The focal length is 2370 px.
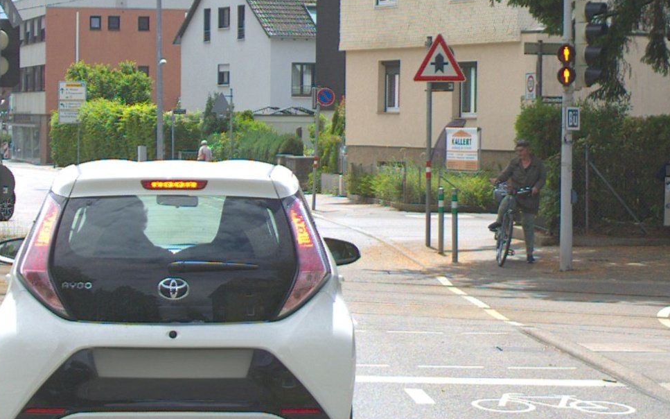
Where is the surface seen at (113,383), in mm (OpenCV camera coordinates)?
(-949, 743, 10163)

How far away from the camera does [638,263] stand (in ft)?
105

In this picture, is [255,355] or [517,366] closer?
[255,355]

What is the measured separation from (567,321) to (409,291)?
3998 mm

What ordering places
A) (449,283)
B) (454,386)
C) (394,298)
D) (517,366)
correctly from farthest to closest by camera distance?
(449,283)
(394,298)
(517,366)
(454,386)

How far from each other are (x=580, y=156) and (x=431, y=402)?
66.0ft

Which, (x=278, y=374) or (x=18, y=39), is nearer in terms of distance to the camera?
(x=278, y=374)

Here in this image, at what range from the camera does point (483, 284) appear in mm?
29351

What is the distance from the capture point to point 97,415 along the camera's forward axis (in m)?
10.1

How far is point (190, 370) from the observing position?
404 inches

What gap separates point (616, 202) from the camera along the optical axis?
3603cm

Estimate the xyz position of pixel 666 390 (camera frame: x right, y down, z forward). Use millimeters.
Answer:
(2222, 1202, 16035)

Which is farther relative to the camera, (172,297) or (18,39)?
(18,39)

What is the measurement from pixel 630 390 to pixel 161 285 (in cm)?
662

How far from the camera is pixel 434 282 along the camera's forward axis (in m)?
29.7

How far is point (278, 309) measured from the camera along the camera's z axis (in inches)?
402

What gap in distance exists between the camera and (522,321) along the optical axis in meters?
24.0

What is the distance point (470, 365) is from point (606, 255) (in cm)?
1535

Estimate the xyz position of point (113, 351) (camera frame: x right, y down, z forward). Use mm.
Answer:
(-949, 604, 10140)

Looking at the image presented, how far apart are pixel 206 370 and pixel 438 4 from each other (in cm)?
5065

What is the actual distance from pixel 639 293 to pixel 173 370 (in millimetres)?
18736

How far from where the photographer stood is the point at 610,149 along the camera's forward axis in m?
34.5

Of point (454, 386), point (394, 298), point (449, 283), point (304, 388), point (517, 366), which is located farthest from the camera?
point (449, 283)
